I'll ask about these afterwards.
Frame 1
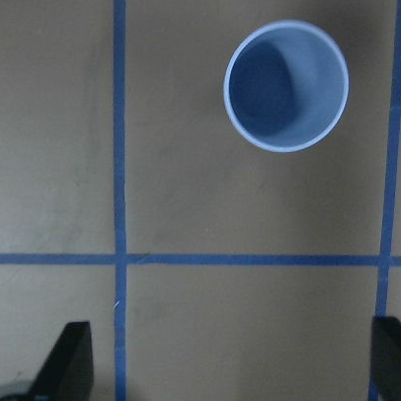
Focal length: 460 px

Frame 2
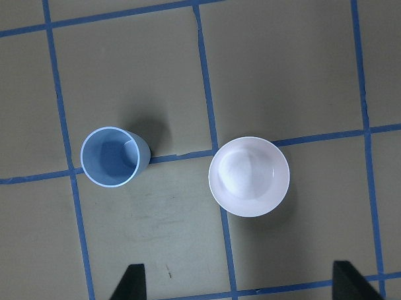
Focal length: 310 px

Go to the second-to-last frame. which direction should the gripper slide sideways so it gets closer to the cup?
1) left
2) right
2)
